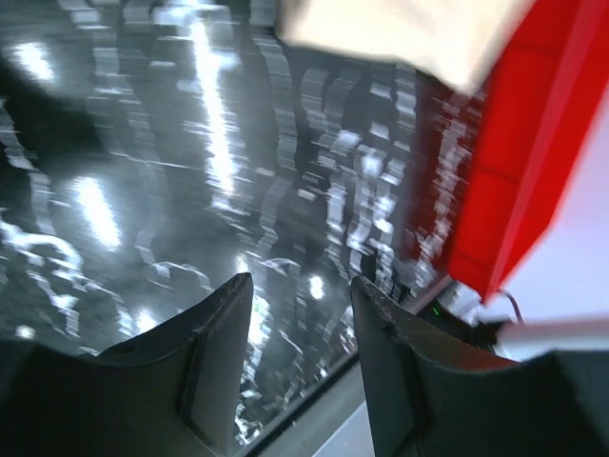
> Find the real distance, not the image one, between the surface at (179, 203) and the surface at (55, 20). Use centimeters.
Approx. 9.7 centimeters.
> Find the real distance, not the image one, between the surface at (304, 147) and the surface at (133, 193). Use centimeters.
Approx. 12.0 centimeters.
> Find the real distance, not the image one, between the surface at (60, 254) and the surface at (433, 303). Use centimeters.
Approx. 56.1 centimeters.
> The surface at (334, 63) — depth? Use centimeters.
Approx. 24.5 centimeters.
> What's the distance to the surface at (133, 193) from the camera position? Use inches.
Approx. 7.3 inches.
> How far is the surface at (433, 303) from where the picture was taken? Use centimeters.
Approx. 61.5 centimeters.
